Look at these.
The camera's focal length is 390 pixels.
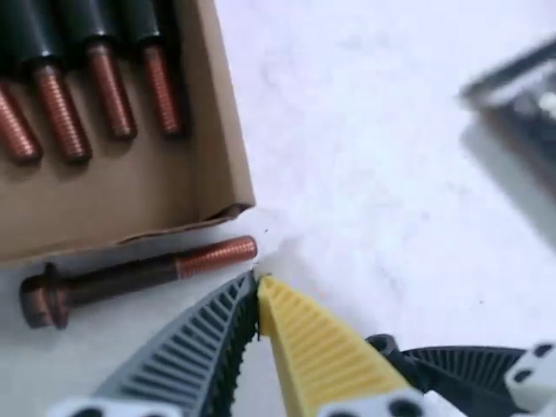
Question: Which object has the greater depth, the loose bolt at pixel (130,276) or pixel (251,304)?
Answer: the loose bolt at pixel (130,276)

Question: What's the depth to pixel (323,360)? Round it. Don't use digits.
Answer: four inches

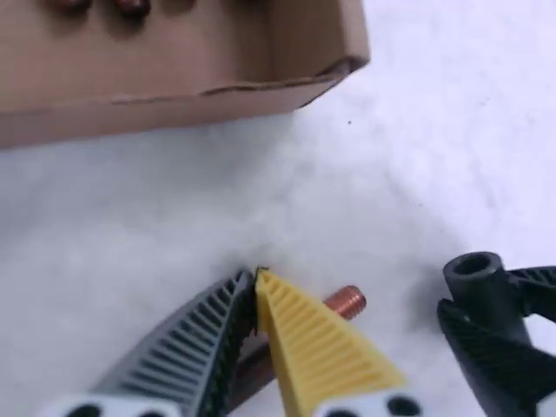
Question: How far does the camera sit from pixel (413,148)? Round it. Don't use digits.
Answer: seven inches

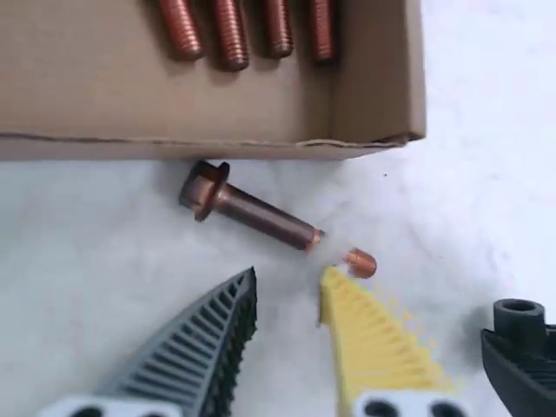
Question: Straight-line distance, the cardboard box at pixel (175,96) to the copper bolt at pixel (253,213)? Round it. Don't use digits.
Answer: two inches

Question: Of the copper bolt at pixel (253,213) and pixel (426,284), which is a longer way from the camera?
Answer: pixel (426,284)

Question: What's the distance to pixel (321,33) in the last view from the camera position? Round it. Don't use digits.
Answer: six inches

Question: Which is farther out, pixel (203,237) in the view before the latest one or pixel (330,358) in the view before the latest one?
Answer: pixel (203,237) in the view before the latest one

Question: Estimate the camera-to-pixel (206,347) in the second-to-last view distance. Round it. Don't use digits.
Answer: four inches

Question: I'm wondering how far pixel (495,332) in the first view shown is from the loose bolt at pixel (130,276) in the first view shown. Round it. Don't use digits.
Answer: seven inches

